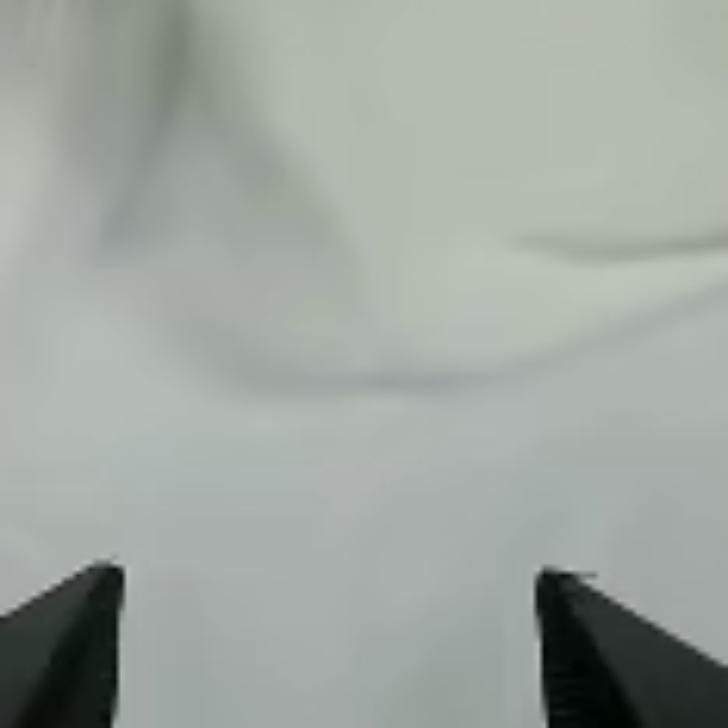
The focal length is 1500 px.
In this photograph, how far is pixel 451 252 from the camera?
238 mm

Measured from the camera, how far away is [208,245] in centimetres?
22.0

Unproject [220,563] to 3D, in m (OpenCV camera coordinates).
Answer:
(-0.024, 0.034, 0.255)

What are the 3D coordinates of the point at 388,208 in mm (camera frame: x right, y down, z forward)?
(4, -24, 229)

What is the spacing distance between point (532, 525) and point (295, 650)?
0.050 m

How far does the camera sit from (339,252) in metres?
0.229

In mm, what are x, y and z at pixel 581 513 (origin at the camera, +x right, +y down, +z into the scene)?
(42, 29, 287)

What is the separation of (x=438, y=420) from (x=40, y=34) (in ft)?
0.327

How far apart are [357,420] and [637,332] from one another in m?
0.054

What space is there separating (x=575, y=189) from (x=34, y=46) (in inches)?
3.62

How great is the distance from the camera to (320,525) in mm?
260

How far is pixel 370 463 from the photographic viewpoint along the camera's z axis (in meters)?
0.257

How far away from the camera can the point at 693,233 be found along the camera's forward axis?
25.9cm

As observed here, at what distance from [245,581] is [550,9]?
0.109m

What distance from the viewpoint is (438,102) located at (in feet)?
0.728

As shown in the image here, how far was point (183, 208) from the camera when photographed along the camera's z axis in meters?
0.215

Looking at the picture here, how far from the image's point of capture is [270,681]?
0.276m

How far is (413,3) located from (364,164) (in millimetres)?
25
